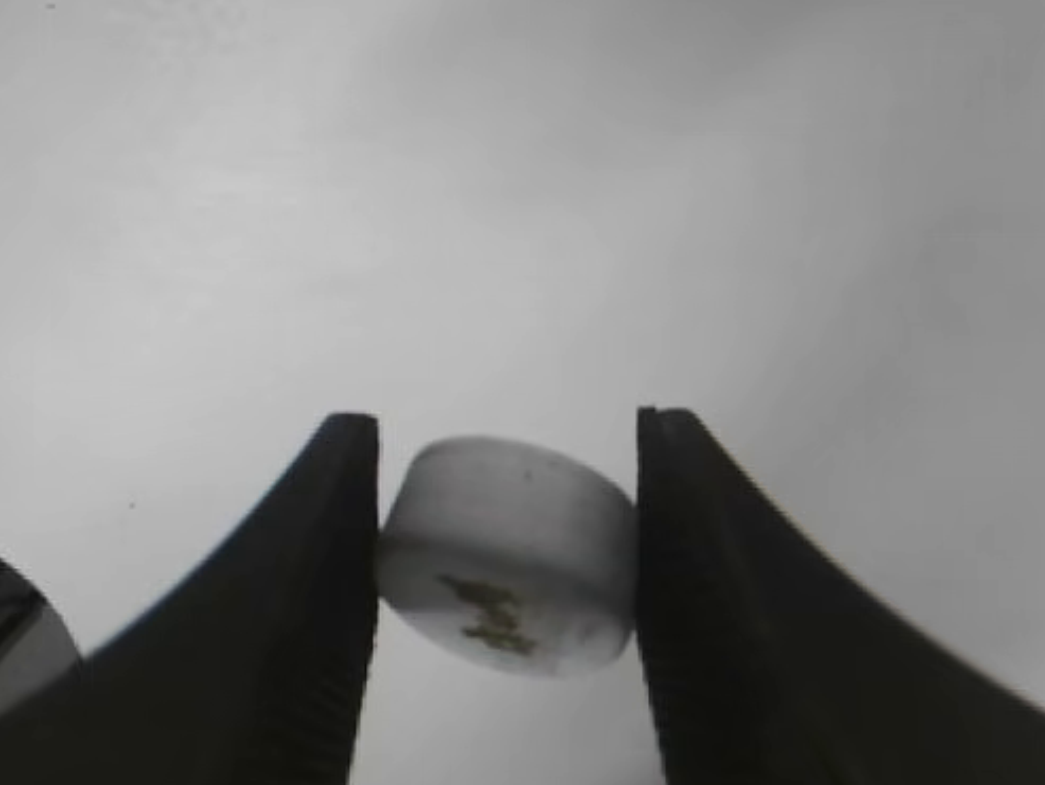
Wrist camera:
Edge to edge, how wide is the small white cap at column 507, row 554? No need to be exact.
3 centimetres
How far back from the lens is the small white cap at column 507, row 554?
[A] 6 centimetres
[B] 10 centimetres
B
